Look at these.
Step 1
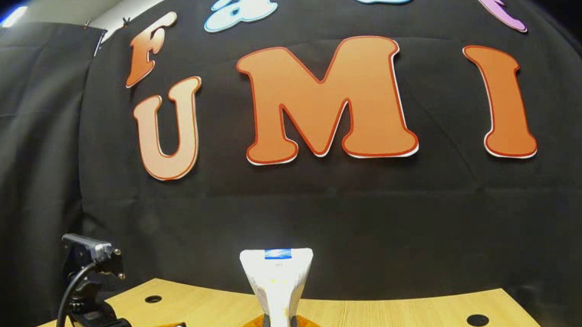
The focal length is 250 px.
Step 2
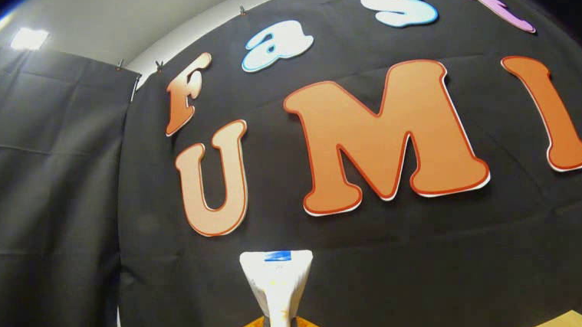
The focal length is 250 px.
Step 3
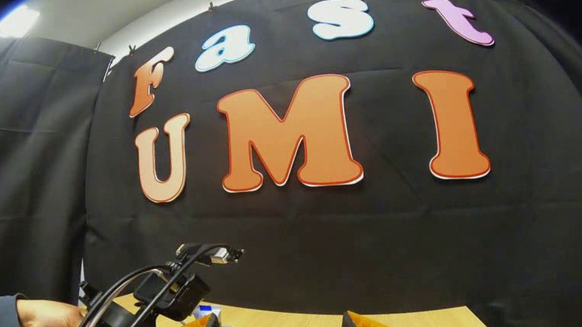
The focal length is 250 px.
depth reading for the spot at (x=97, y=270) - 0.704 m.
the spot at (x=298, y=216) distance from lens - 0.556 m.
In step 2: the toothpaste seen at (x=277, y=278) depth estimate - 0.133 m.
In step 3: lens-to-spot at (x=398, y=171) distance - 0.485 m.
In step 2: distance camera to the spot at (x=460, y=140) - 0.351 m.
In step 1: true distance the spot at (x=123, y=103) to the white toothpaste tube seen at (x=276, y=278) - 0.873 m.
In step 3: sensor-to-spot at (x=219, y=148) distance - 0.647 m.
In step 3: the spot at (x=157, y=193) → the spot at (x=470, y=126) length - 0.911 m.
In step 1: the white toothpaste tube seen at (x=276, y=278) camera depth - 0.133 m.
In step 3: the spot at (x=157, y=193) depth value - 0.730 m.
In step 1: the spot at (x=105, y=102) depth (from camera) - 0.712 m.
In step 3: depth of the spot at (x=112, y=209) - 0.769 m.
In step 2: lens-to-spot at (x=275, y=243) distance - 0.497 m.
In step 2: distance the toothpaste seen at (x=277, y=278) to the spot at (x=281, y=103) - 0.487 m.
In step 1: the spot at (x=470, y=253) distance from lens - 0.397 m.
